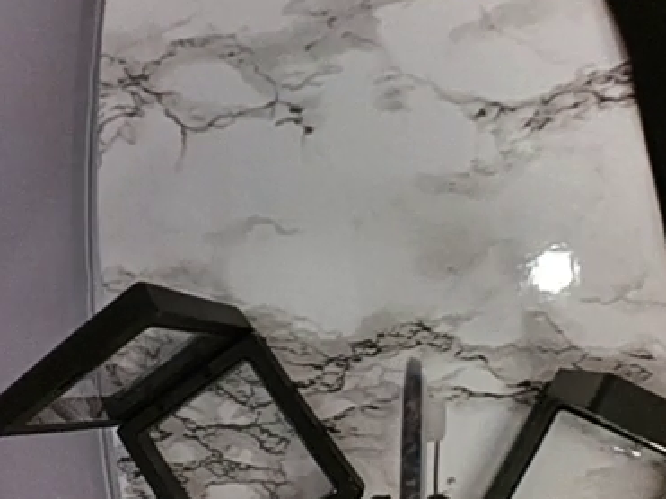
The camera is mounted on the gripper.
1. depth of the spot at pixel 284,119
No need to be exact. Reply in plain English.
That's 9 inches.
2. What's the depth of the spot at pixel 81,277 in this frame? No need to be exact. Reply in plain English.
Roughly 11 inches.
3. Guess how far the spot at pixel 367,131 is from the lens. No need to be exact. Reply in plain English.
It's 9 inches away.
4. What's the distance from my viewpoint to the spot at pixel 433,182? No need to be exact. Reply in plain English.
That's 9 inches.
5. Is the spot at pixel 169,83 less than 4.2 inches away from where the picture was taken? Yes or no?
No.
6. Estimate the distance between the camera and the spot at pixel 257,234. No need to be exact. Reply in plain English.
9 inches or so.
